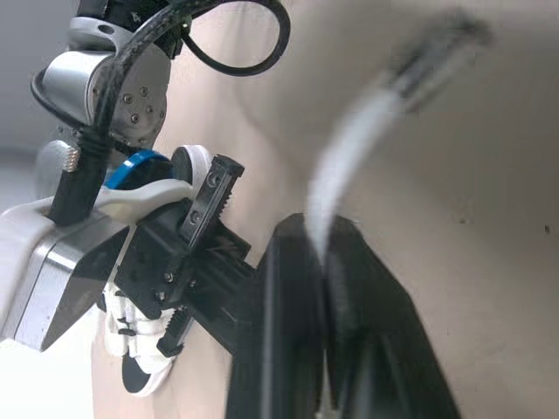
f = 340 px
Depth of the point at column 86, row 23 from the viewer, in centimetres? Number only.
21.9
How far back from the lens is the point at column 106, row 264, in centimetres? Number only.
15.4
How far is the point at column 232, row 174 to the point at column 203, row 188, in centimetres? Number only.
1.9
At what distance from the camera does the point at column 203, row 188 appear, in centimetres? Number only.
18.0
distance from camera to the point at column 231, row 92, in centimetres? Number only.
34.1
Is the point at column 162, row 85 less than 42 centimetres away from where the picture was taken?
Yes
